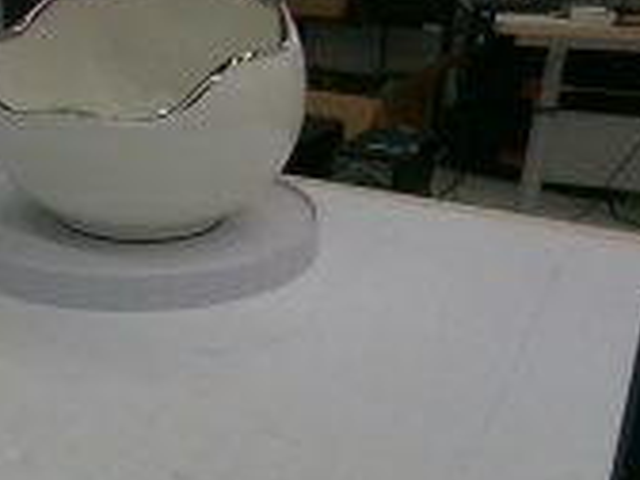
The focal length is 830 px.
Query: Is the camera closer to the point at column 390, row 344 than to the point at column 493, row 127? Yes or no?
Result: Yes.
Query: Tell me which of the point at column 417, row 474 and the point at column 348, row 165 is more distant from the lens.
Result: The point at column 348, row 165.
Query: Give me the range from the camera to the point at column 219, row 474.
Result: 21.8 centimetres.
